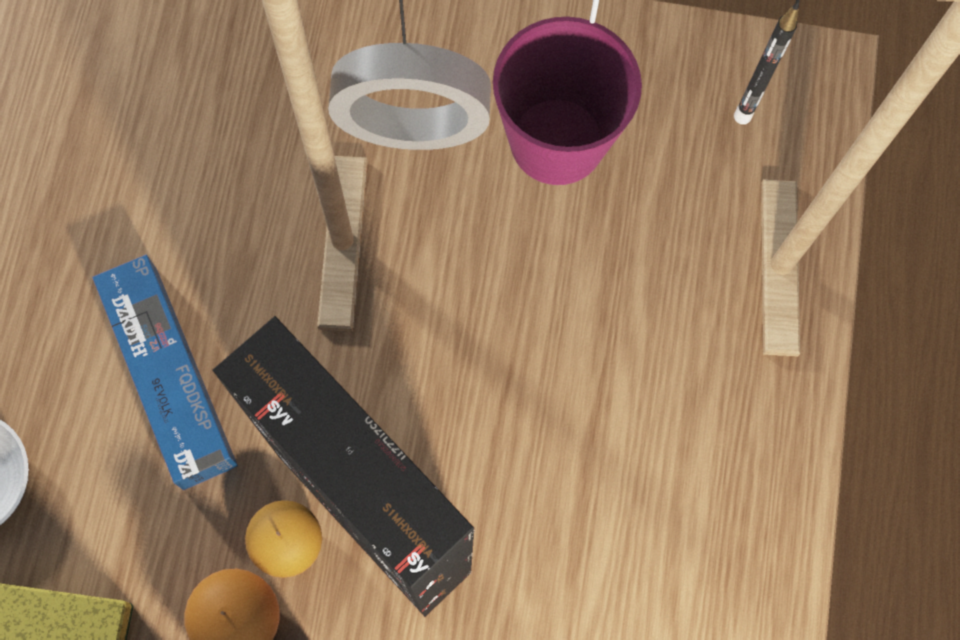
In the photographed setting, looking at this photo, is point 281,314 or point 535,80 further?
point 281,314

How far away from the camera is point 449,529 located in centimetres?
75.7

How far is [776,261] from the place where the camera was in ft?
3.577

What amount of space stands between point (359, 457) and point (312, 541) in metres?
0.258

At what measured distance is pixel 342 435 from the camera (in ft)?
2.533

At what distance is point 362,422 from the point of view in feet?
2.541

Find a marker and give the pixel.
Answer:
[767, 65]

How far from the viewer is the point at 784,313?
1.095 metres

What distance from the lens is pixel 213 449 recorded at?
40.43 inches

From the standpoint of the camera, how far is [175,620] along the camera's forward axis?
3.367 feet

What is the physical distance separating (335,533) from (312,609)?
6.4 cm

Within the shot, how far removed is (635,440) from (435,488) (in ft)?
1.144

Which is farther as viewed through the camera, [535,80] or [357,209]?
[357,209]

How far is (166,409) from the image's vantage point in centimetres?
103.6

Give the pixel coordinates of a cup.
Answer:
(565, 96)

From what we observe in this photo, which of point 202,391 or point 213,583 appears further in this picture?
point 202,391

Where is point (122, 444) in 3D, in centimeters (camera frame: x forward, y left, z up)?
(106.7, 30.1, -10.5)

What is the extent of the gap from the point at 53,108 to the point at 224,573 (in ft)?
1.524

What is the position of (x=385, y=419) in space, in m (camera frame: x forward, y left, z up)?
(1.076, 0.080, -0.085)
